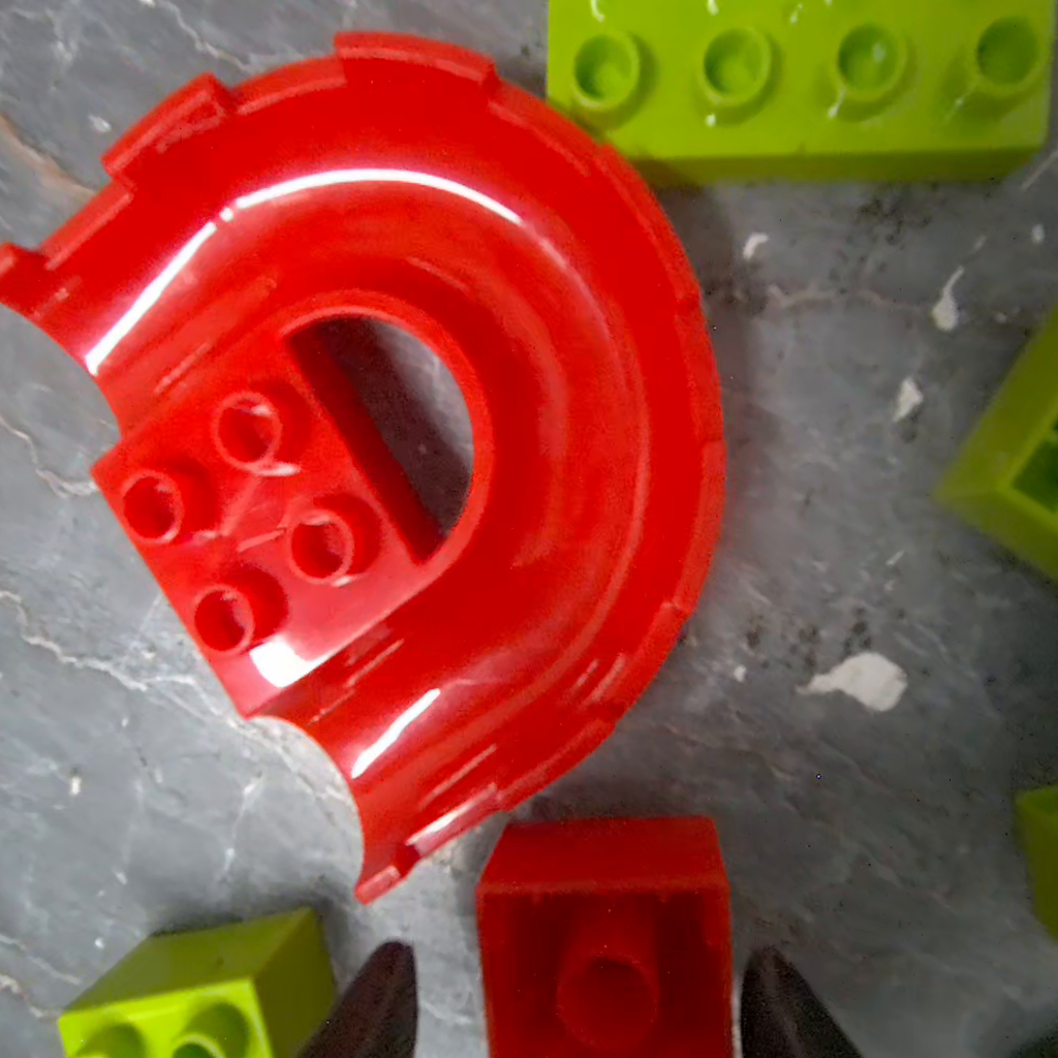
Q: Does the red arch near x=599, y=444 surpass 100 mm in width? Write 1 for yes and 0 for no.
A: 0
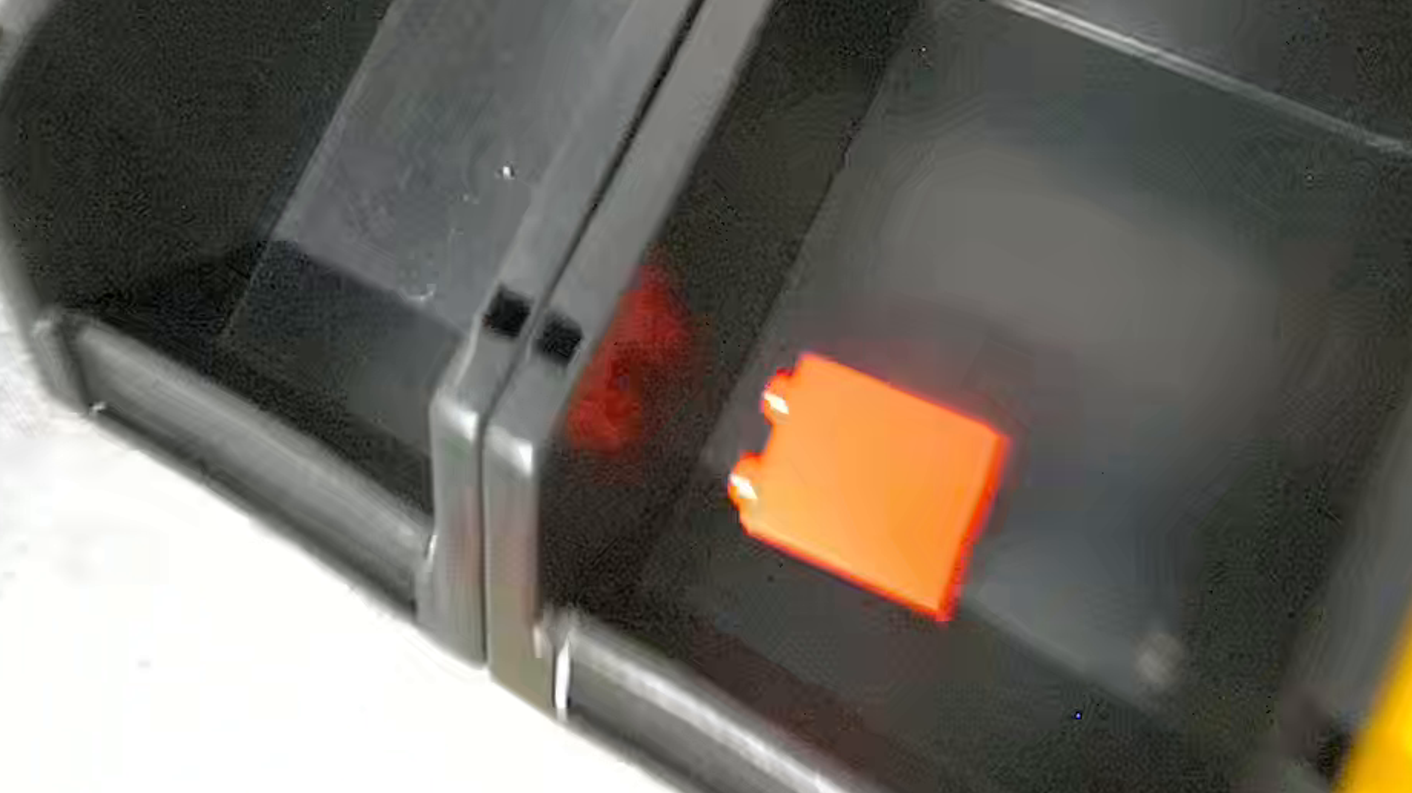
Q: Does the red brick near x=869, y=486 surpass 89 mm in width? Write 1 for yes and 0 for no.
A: 0
